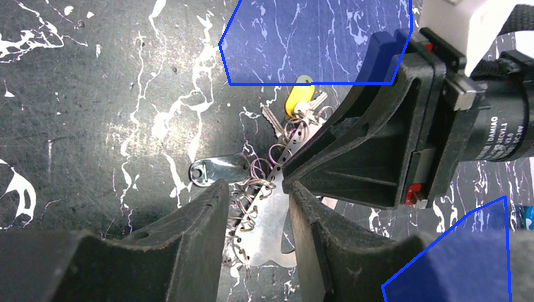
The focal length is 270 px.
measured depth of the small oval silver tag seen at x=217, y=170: 215mm
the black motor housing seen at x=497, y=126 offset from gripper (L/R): 127mm right
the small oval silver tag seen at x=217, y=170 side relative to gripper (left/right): left
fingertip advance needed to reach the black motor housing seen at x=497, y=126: 20mm
